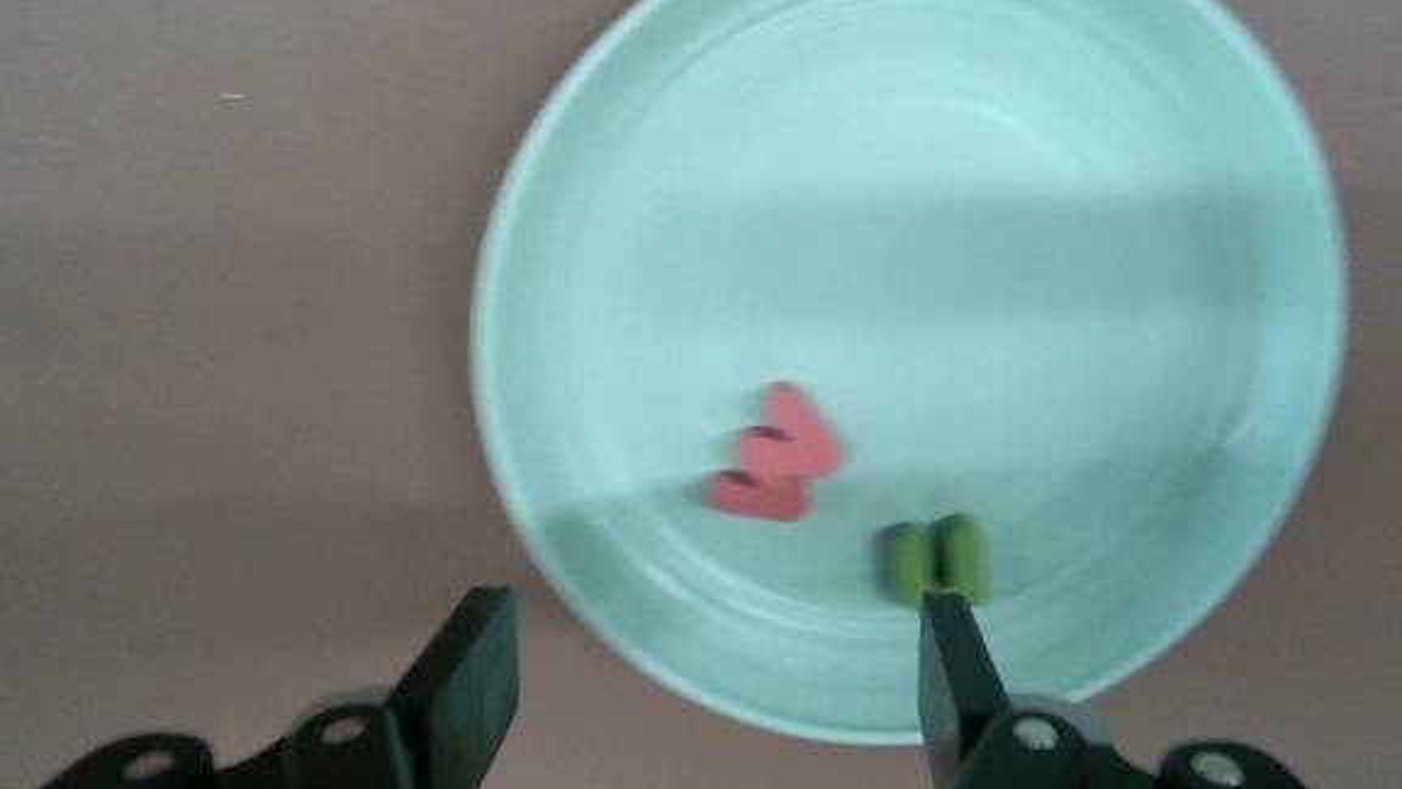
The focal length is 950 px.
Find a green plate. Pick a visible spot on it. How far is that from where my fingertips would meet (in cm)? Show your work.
Where the fingertips would meet: pixel (722, 634), depth ≈ 16.4 cm
Green plate: pixel (938, 164), depth ≈ 22.6 cm
Forward = object depth − fingertip depth = 22.6 − 16.4 = 6.2 cm
Right of the fingertips ≈ 4.7 cm
Down from the fingertips ≈ -9.0 cm
Distance = √(forward² + right² + down²) = √(6.2² + 4.7² + (-9.0)²) = 11.9 cm
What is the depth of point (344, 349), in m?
0.229
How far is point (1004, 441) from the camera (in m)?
0.243
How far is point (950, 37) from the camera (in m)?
0.216
